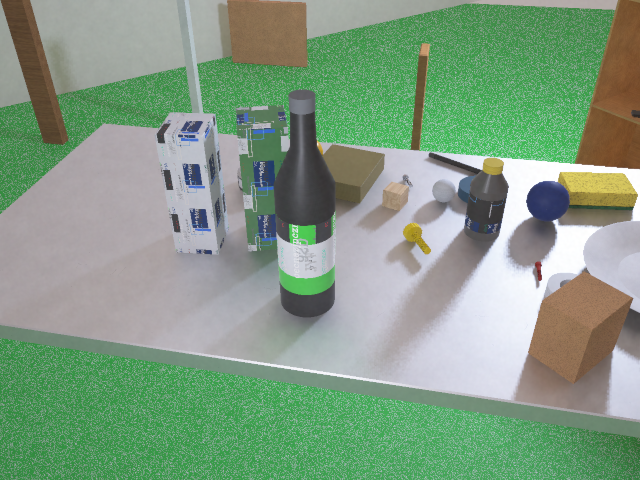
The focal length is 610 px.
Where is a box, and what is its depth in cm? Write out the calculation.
Pixel: (193, 181)
Endpoints: (183, 113), (200, 253)
Apparent size = √((200 − 183)² + (253 − 113)²) = 141 px
Actual size ≈ 21.2 cm
Distance = focal length × actual size ÷ apparent size = 610 × 21.2 ÷ 141 = 91.7 cm
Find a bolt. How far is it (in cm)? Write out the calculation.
Pixel: (415, 236)
Endpoints: (408, 224), (421, 249)
Apparent size = √((421 − 408)² + (249 − 224)²) = 28 px
Actual size ≈ 4.6 cm
Distance = focal length × actual size ÷ apparent size = 610 × 4.6 ÷ 28 = 100.2 cm
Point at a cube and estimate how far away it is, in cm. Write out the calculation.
Pixel: (395, 196)
Endpoints: (392, 208), (398, 183)
Apparent size = √((398 − 392)² + (208 − 183)²) = 26 px
Actual size ≈ 4.2 cm
Distance = focal length × actual size ÷ apparent size = 610 × 4.2 ÷ 26 = 98.5 cm
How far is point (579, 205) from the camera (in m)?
1.033
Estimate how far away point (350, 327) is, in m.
0.808
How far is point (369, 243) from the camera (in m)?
0.961
